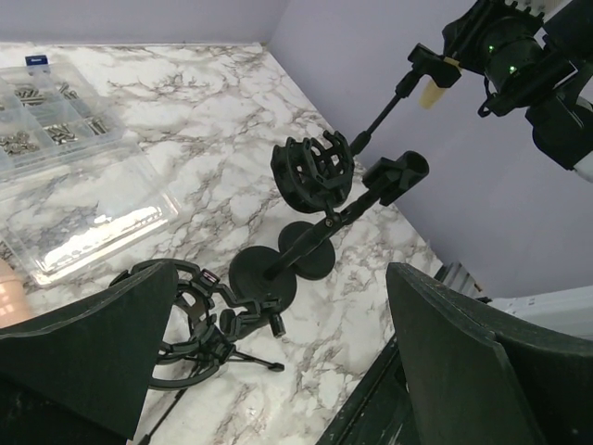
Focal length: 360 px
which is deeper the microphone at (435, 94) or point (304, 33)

Point (304, 33)

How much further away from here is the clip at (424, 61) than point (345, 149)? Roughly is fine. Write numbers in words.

Eleven centimetres

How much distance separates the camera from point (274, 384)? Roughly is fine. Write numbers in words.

Forty-eight centimetres

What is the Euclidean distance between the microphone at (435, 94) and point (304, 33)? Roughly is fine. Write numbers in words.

Forty-six centimetres

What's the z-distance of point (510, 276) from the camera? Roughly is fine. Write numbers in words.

Eighty-two centimetres

